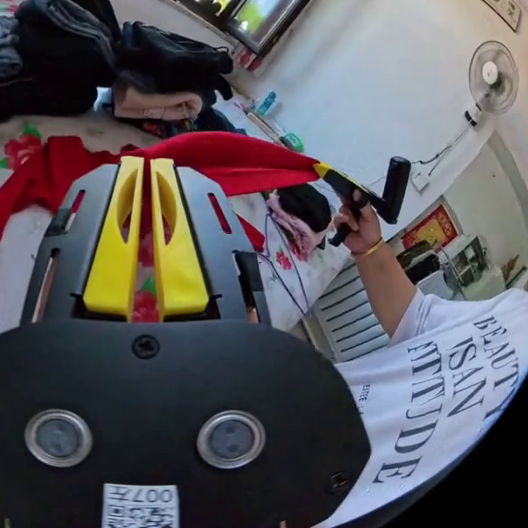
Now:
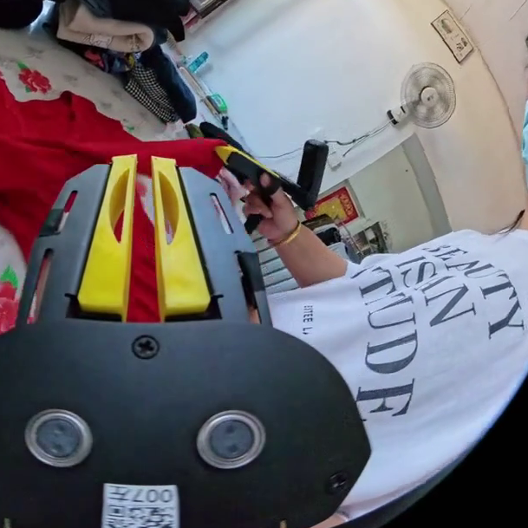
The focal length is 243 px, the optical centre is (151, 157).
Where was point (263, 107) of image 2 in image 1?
[340, 139]
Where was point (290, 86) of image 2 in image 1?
[364, 110]
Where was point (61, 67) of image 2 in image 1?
[121, 142]
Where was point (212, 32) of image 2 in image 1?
[280, 69]
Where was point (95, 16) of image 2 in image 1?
[143, 93]
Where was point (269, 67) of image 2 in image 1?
[339, 94]
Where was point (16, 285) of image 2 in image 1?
hidden
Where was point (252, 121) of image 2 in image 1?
[332, 155]
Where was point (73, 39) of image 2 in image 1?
[129, 115]
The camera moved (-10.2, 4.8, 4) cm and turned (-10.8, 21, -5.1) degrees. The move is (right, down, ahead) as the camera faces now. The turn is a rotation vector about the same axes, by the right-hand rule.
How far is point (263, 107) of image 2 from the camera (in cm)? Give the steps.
Same point in image 1: (340, 139)
Lens distortion: too large to triangulate
Depth ≈ 210.1 cm
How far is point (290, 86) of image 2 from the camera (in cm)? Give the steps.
Same point in image 1: (364, 110)
Lens distortion: too large to triangulate
Depth ≈ 193.8 cm
